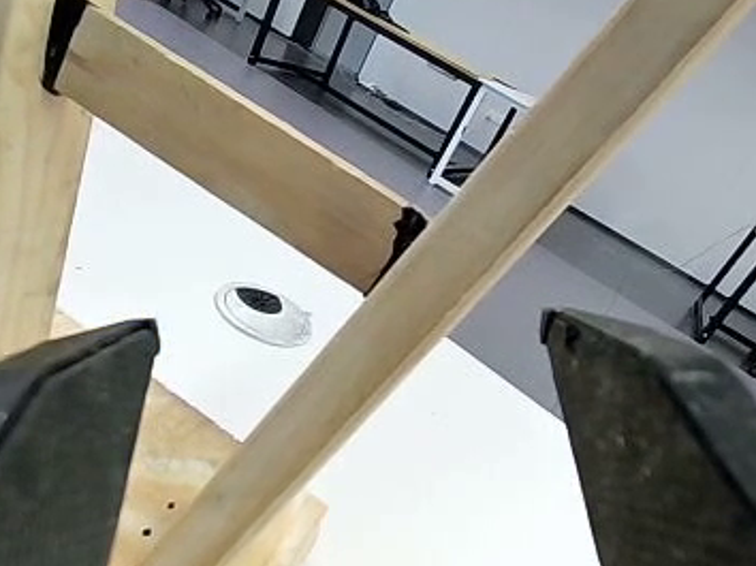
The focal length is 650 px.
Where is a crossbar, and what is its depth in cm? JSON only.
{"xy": [233, 142], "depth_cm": 16.6}
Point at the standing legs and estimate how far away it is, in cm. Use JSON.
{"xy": [50, 18], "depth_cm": 17.1}
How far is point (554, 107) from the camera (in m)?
0.129
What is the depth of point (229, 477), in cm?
17.1
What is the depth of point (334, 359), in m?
0.153
